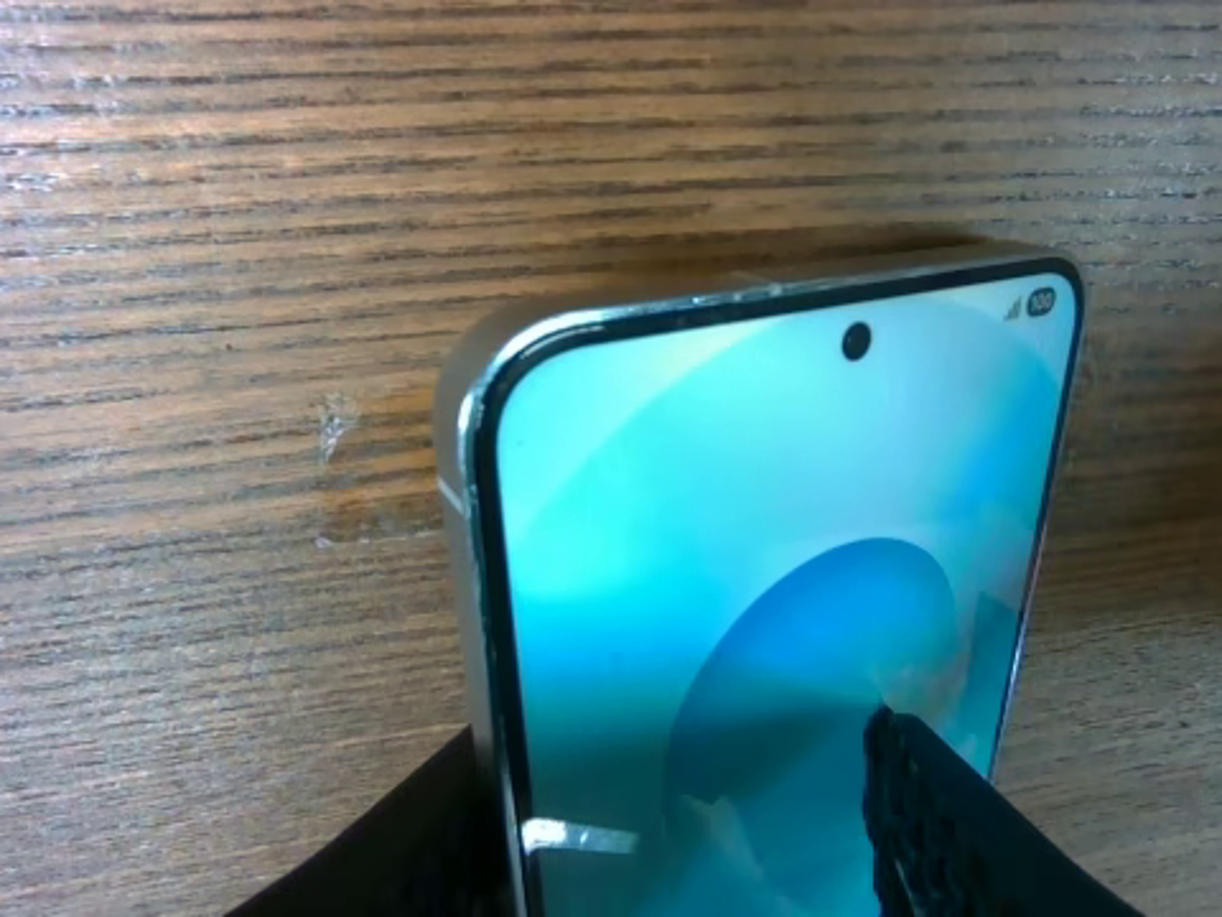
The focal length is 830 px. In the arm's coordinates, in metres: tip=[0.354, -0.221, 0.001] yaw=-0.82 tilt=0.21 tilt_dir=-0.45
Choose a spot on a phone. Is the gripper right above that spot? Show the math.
Phone: pixel (747, 454)
Going straight down, the gripper lands at: (703, 753)
Offset right in the picture ≈ 0.004 m
Offset up in the picture ≈ 0.039 m
Picture right, in the arm's axes = (cos(yaw), sin(yaw)) = (cos(-0.82), sin(-0.82)) = (0.682, -0.731)
Picture up, in the arm's axes = (-sin(yaw), cos(yaw)) = (0.731, 0.682)
Move = offset right * picture right + offset up * picture up = 0.004 * (0.682, -0.731) + 0.039 * (0.731, 0.682) = (0.031, 0.024) m
Target = tip + move = (0.354, -0.221) + (0.031, 0.024) = (0.385, -0.197) m
Length of the move = sqrt(0.031^2 + 0.024^2) = 0.039 m
Lined up (within 0.02 m)? 0.039 >= 0.02, so no
